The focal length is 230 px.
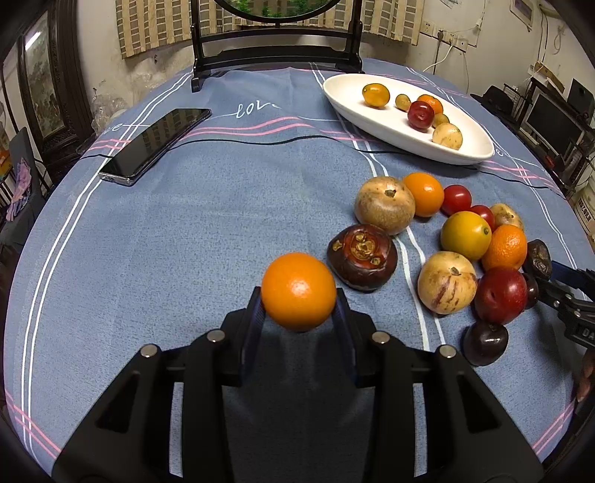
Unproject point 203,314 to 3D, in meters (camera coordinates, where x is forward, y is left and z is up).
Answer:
(0.117, 0.053, -0.045)

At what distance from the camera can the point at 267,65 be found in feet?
1.382

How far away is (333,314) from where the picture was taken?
0.108m

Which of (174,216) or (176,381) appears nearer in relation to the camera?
(176,381)

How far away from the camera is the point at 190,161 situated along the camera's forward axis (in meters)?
0.197

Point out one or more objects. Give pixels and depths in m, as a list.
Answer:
- small round orange citrus fruit (298,291): 0.096 m
- black smartphone (154,145): 0.209 m
- dark brown-purple mangosteen (363,256): 0.123 m
- blue striped tablecloth (186,242): 0.145 m
- white oval ceramic dish (372,126): 0.201 m

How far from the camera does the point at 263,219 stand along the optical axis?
15.9cm

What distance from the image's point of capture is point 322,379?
0.099 metres

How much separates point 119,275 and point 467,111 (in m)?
0.622

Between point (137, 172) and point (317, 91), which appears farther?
point (317, 91)

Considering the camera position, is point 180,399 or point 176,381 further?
point 180,399

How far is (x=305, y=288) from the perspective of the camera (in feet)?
0.316

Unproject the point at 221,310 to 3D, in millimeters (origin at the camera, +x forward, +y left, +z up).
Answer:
(119, 43, -42)

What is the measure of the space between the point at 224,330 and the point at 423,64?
139.5cm

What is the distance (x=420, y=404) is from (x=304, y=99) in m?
0.360

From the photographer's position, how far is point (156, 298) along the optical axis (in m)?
0.120

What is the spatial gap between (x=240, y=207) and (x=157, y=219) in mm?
68

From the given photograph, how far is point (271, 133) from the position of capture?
22.3cm
